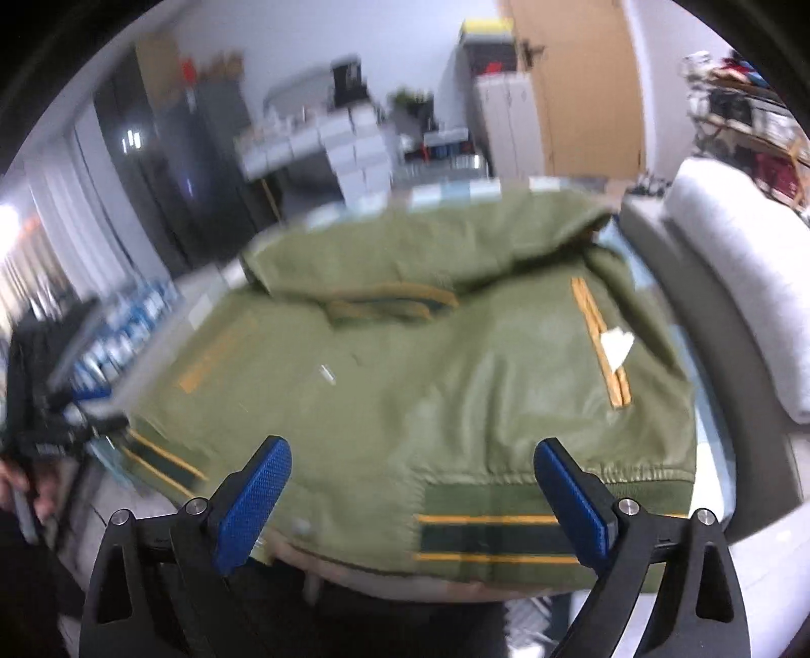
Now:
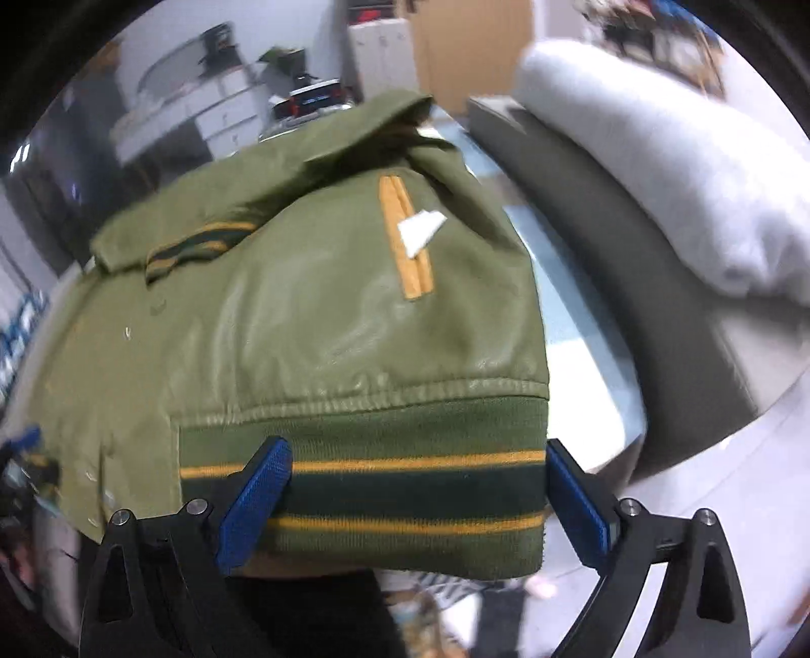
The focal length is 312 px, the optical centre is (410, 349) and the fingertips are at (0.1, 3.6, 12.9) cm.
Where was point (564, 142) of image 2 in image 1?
[710, 276]
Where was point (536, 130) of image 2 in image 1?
[688, 256]
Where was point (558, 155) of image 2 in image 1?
[704, 285]
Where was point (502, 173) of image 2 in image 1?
[654, 284]
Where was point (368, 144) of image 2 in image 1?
[561, 246]
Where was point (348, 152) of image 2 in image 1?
[549, 253]
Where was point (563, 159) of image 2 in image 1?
[708, 290]
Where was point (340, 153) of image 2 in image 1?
[543, 254]
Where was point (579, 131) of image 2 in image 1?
[728, 278]
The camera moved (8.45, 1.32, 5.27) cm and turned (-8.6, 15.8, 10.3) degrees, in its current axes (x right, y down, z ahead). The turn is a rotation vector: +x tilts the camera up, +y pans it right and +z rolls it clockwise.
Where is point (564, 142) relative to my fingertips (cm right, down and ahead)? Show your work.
In image 1: (710, 276)
Lens distortion: too large to triangulate
Estimated depth ≈ 16.5 cm
Right of the camera ≈ 10.9 cm
Down from the camera ≈ -14.6 cm
Offset = (right, down, depth) − fingertips = (10.9, -14.6, 16.5) − (0.1, 3.6, 12.9) = (10.8, -18.2, 3.6) cm
Between the fingers? no
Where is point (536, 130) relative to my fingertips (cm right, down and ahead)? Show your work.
In image 1: (688, 256)
Lens distortion: too large to triangulate
Estimated depth ≈ 19.1 cm
Right of the camera ≈ 10.1 cm
Down from the camera ≈ -17.6 cm
Offset = (right, down, depth) − fingertips = (10.1, -17.6, 19.1) − (0.1, 3.6, 12.9) = (10.0, -21.2, 6.2) cm
Between the fingers? no
